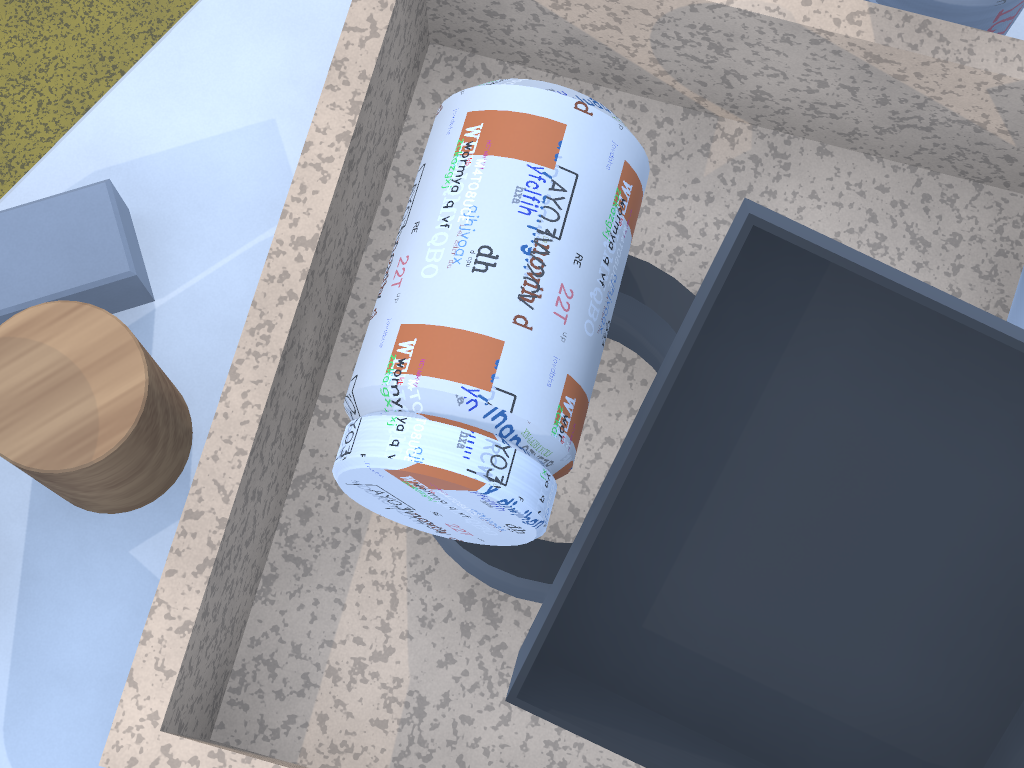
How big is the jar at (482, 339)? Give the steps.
Real span ~ 12.1 cm
Opposite edges: (432, 533), (550, 83)
Span in the image = sqrt((550 - 432)**2 + (533 - 83)**2) = 465 px
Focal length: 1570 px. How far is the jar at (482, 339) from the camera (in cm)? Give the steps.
Depth = focal length * real span / span in the image = 1570 * 12.1 / 465 = 40.9 cm
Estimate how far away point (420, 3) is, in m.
0.489
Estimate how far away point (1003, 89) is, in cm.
45.3
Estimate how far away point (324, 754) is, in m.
0.467
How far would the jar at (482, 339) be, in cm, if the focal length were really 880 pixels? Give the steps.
Depth = focal length * real span / span in the image = 880 * 12.1 / 465 = 22.9 cm
